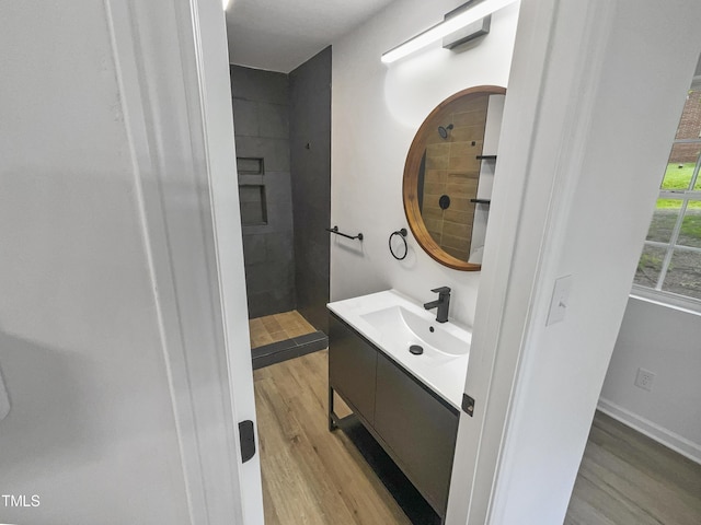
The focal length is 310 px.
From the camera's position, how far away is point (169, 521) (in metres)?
0.41

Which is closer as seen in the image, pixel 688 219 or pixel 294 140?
pixel 688 219

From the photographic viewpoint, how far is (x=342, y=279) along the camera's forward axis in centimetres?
246

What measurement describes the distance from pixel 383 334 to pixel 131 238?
125 cm

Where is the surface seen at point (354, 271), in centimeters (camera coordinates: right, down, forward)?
(3, 7, 228)

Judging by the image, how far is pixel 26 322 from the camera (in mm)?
286

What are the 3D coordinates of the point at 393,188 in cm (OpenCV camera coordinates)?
(25, -43, 179)

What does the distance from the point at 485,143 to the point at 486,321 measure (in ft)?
2.88

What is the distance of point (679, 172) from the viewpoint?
1739 mm

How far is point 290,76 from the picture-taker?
9.05 feet

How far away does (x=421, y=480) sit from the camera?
4.08 feet

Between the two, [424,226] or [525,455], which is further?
[424,226]

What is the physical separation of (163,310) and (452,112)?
1.47 metres

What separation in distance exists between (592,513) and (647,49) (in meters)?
1.85

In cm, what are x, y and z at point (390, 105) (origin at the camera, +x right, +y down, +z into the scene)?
(23, -89, 172)

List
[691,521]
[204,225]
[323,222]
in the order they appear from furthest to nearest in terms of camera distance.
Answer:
[323,222] → [691,521] → [204,225]

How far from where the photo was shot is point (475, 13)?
3.78ft

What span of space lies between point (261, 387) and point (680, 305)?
2.64 meters

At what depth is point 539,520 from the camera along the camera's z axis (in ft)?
3.62

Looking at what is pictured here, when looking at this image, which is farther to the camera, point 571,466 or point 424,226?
point 424,226

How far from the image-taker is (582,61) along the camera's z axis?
1.86 ft

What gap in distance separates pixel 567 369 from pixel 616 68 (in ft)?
2.52

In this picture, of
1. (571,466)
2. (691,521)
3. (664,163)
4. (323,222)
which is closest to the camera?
(664,163)
